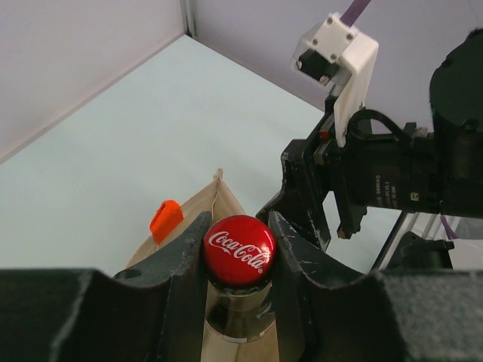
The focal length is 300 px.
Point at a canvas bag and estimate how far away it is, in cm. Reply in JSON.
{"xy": [215, 197], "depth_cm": 33.9}
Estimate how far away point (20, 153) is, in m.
0.624
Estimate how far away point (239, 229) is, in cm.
10.5
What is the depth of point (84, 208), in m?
0.566
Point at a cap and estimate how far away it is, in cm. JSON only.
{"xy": [238, 243], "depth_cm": 10.3}
